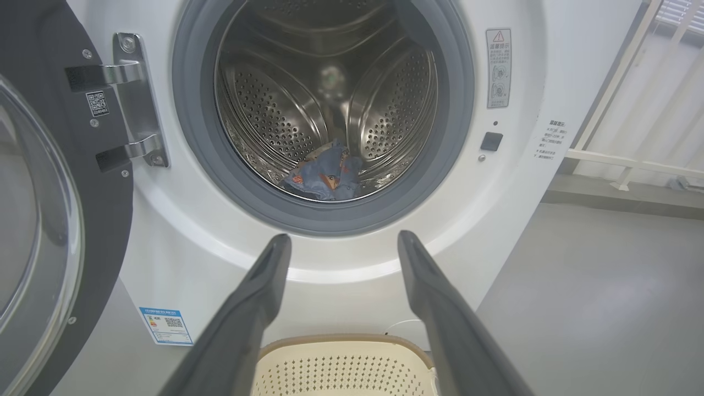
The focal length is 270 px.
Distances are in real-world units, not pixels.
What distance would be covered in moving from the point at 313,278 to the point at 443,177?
235 mm

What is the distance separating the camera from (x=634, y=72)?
109.3 cm

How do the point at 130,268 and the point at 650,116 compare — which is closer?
the point at 130,268

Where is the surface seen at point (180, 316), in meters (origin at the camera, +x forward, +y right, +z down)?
(0.419, -0.279, 0.198)

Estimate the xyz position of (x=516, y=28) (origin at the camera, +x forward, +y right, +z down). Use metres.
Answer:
(0.257, 0.161, -0.163)

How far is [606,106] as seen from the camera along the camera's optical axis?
3.844 ft

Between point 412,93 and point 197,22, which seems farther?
point 412,93

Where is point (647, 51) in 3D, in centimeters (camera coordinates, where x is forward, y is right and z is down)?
(105.1, 124.6, -60.8)

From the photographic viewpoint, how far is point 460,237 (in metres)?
0.372

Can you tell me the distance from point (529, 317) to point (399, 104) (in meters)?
0.605

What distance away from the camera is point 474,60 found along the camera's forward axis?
27.4cm

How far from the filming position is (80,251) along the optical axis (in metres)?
0.159

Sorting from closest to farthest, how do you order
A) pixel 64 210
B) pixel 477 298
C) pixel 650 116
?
1. pixel 64 210
2. pixel 477 298
3. pixel 650 116

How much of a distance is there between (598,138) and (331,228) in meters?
1.537

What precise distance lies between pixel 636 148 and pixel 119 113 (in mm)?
1932

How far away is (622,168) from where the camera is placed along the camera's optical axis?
1.356 m

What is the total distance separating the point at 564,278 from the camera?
0.786 meters

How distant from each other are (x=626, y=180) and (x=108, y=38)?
76.77 inches

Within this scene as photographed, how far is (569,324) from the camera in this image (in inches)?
25.26

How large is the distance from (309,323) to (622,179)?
173.5 cm

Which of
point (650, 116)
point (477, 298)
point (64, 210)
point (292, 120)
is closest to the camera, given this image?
point (64, 210)

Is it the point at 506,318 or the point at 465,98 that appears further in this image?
the point at 506,318

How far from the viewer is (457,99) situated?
29.2 centimetres
